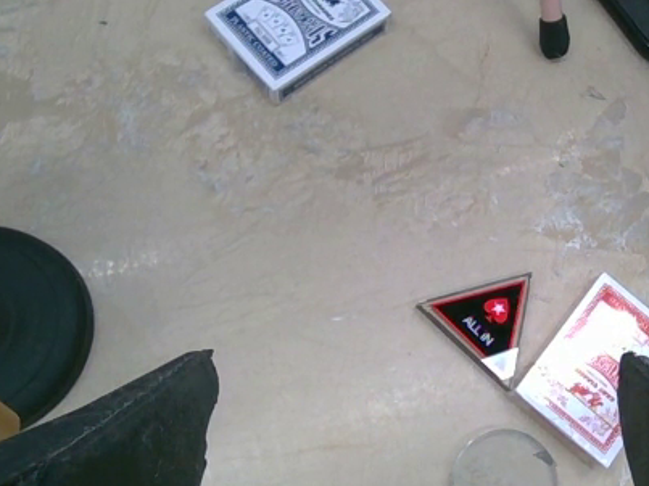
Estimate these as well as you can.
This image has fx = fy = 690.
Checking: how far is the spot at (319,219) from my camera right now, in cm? about 40.5 centimetres
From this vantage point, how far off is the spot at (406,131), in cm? about 42.5 centimetres
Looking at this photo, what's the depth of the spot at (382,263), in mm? about 398 millimetres
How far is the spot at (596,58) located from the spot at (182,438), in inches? about 16.1 inches
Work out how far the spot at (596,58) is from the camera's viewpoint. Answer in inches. about 17.6 inches
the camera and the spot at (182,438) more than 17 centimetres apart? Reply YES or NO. NO
